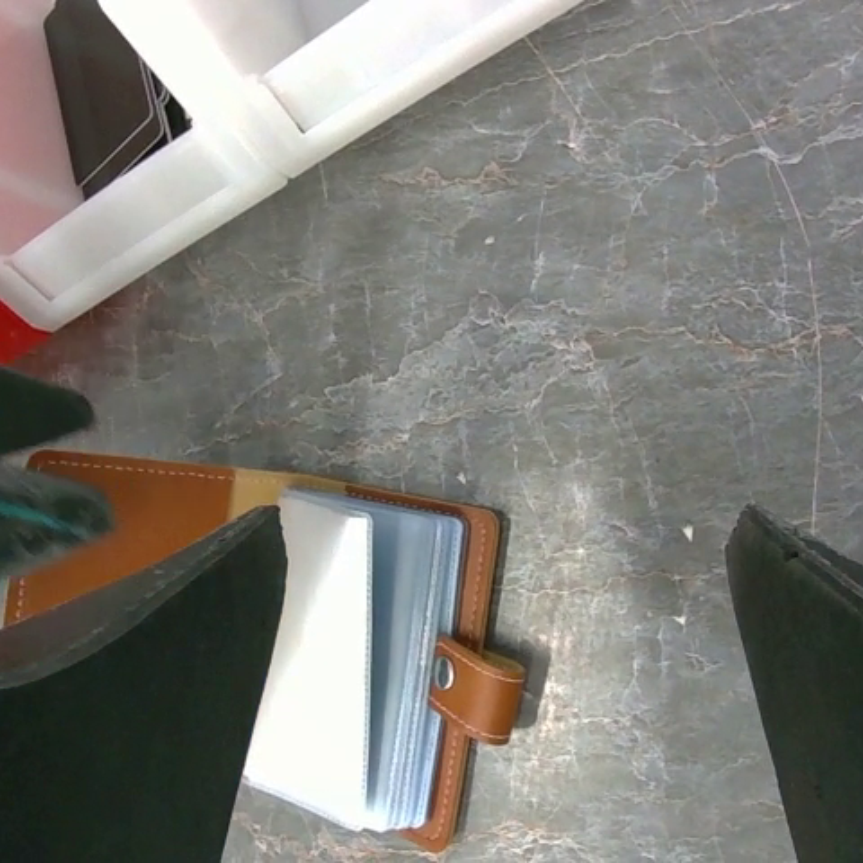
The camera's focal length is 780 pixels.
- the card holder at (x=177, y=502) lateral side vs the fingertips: left
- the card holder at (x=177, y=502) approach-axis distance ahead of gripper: 5.7 cm
